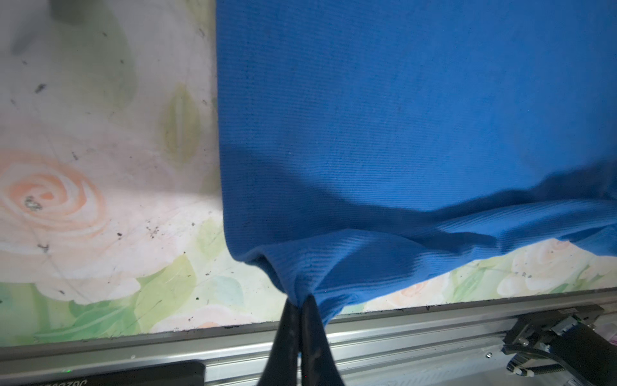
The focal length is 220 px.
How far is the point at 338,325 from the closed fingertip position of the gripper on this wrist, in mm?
149

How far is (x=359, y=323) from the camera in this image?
0.218 meters

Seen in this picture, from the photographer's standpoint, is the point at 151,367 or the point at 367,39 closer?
the point at 367,39

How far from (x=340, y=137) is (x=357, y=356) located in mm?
232

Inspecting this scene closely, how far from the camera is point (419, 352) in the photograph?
26.6 centimetres

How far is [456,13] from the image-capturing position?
0.116 meters

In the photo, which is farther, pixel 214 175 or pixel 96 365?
pixel 96 365

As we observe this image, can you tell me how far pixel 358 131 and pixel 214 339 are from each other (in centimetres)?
18.7

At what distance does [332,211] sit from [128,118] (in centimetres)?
11.7

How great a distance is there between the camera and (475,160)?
6.05 inches

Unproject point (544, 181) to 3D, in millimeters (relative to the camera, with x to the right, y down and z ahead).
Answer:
(208, -4, 184)

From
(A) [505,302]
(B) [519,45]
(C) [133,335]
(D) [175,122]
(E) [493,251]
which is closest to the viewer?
(D) [175,122]

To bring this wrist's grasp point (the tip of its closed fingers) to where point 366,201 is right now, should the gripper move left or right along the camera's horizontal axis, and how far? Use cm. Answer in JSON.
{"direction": "right", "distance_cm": 4.4}

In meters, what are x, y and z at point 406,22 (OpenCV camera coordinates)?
(0.054, -0.078, 0.111)

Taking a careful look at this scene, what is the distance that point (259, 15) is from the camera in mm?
96

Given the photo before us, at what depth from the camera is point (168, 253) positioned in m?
0.134

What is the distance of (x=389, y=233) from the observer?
0.502 ft

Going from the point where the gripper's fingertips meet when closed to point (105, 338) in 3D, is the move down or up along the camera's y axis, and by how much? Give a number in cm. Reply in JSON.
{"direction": "down", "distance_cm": 4.7}

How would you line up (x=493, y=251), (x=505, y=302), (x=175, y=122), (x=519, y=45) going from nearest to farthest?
1. (x=175, y=122)
2. (x=519, y=45)
3. (x=493, y=251)
4. (x=505, y=302)

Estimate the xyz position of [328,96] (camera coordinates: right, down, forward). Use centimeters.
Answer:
(1.4, -4.4, 11.4)

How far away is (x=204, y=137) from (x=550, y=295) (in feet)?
1.555

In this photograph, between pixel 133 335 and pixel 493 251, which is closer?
pixel 133 335

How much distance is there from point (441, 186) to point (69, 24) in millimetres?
211

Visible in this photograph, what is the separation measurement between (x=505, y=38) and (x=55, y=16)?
22.2cm

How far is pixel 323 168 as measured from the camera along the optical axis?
12.7cm

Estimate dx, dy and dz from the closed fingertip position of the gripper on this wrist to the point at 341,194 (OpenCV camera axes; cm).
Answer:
(2.6, -4.6, 4.2)

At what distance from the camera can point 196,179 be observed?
0.120 meters
